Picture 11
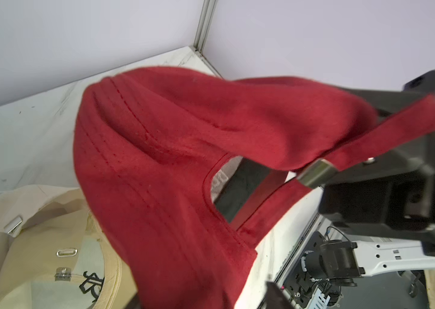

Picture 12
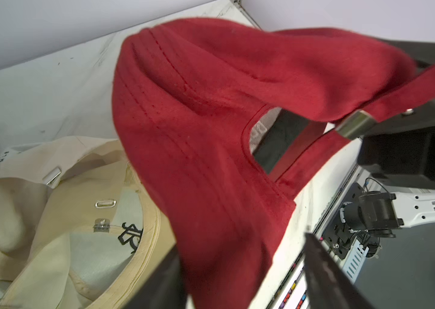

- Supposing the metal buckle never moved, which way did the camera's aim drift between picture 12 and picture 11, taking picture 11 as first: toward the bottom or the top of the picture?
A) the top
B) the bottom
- B
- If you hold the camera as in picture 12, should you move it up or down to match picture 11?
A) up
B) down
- A
